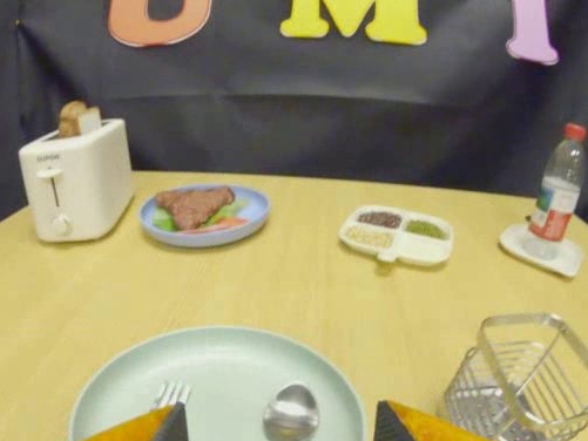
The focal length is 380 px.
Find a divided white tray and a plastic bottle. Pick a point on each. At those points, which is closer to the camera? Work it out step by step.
Divided white tray: pixel (398, 235), depth ≈ 51.2 cm
Plastic bottle: pixel (555, 195), depth ≈ 42.7 cm
Compare the depths: 42.7 < 51.2
Closer to the camera: plastic bottle
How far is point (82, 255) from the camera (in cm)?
45.9
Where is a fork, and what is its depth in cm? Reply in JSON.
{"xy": [171, 394], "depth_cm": 25.5}
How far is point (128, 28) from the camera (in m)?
0.73
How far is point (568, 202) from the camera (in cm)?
41.9
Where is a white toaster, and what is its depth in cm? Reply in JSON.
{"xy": [76, 182], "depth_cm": 43.2}
